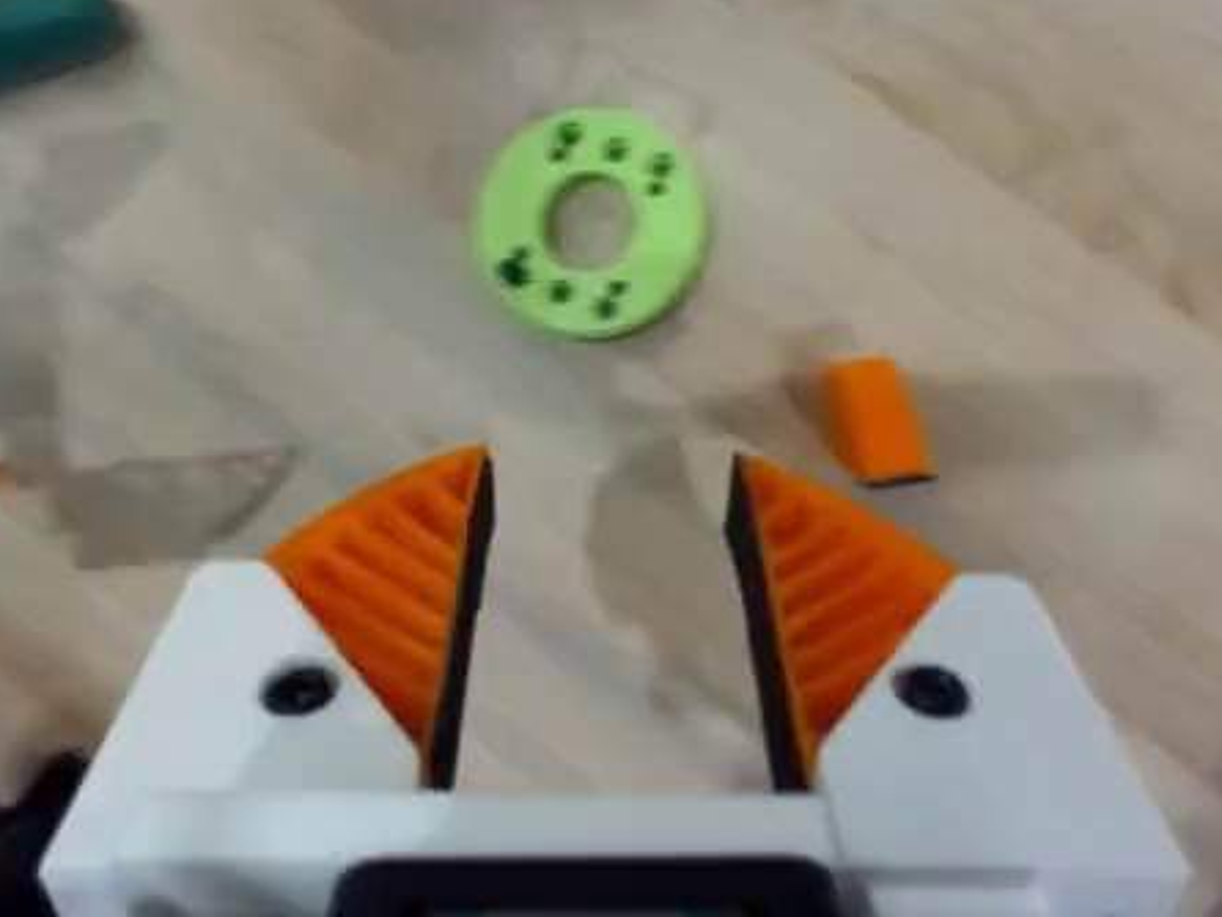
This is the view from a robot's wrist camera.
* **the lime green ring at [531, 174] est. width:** 0.089 metres
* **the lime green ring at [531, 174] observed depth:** 0.391 metres
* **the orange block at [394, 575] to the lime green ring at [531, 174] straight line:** 0.301 metres
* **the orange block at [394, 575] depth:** 0.111 metres
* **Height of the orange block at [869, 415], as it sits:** 0.092 metres
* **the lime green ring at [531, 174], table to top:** 0.023 metres
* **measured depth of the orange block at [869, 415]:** 0.326 metres
